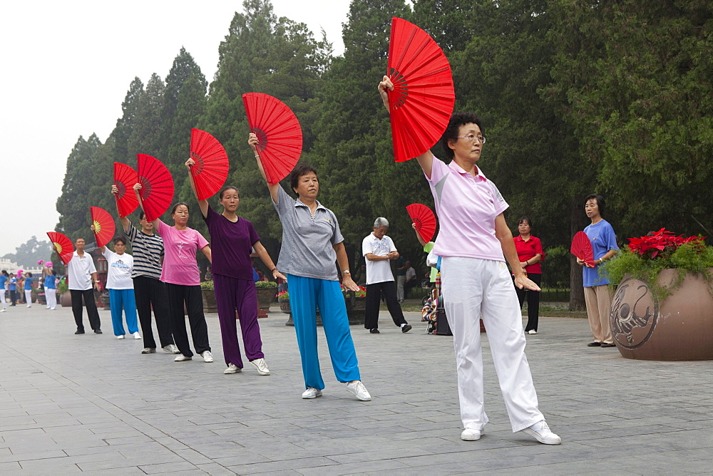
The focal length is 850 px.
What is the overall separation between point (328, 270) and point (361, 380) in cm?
161

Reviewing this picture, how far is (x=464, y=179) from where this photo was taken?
5508 millimetres

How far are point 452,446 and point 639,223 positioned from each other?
16374mm

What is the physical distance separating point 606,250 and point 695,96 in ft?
21.5

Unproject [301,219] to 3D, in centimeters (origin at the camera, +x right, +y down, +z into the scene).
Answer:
(-49, -16, 751)

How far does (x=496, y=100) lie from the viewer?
965 inches

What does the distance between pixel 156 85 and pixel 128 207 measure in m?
59.4

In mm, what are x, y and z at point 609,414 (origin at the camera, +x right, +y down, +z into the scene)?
(1775, 1239, 5961)

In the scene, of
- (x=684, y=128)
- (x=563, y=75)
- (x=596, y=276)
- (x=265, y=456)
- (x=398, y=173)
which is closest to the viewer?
(x=265, y=456)

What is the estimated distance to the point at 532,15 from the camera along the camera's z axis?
77.3 ft

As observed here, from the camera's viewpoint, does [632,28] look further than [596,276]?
Yes

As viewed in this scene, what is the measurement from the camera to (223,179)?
31.3 feet

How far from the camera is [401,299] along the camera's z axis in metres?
31.0

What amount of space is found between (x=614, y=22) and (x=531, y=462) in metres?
15.7

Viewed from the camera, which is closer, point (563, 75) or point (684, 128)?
point (684, 128)

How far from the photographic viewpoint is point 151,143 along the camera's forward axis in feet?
211

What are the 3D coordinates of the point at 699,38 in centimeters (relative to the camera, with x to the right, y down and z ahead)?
(665, -386, 1645)

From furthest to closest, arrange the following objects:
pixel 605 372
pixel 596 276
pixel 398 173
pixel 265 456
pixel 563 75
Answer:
1. pixel 398 173
2. pixel 563 75
3. pixel 596 276
4. pixel 605 372
5. pixel 265 456

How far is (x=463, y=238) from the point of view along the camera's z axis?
5410 mm

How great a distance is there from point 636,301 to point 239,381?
434 cm

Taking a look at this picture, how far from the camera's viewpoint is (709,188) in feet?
54.9

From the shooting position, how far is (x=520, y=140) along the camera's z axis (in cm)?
2244

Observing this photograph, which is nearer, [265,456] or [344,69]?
[265,456]
